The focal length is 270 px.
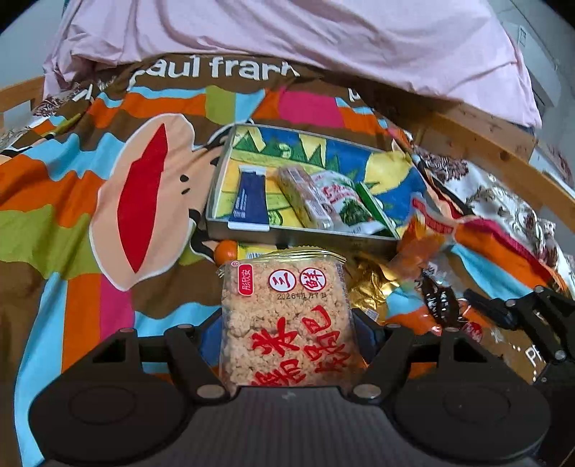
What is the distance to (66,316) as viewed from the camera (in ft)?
0.506

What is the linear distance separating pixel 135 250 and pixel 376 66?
26.25 inches

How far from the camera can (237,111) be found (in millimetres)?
442

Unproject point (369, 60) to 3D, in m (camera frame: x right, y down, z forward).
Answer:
(0.199, -0.476, 0.524)

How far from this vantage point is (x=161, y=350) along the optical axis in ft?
0.265

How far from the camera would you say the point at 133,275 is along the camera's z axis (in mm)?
207

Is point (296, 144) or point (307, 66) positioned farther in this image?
point (307, 66)

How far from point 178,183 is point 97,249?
152 mm

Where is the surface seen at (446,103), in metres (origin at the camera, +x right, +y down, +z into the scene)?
(0.446, -0.419, 0.580)

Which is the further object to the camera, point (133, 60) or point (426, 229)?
point (133, 60)

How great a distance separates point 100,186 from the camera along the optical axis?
253 millimetres

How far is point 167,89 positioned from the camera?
1.293 ft

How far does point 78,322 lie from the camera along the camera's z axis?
15.4 cm

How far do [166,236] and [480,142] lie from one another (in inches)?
26.60

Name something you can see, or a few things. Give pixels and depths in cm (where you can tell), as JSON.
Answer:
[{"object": "metal tray", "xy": [215, 200], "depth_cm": 32.1}, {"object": "green-and-white pack", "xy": [344, 200], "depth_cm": 35.1}, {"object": "long clear pack", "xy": [306, 198]}, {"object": "small orange fruit", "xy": [226, 250], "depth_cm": 25.8}, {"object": "gold wrapper", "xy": [370, 287], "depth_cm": 26.9}, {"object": "pink quilt", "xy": [287, 32], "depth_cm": 48.7}]

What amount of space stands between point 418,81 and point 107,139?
71.2cm

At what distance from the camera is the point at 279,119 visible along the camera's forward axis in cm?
45.3
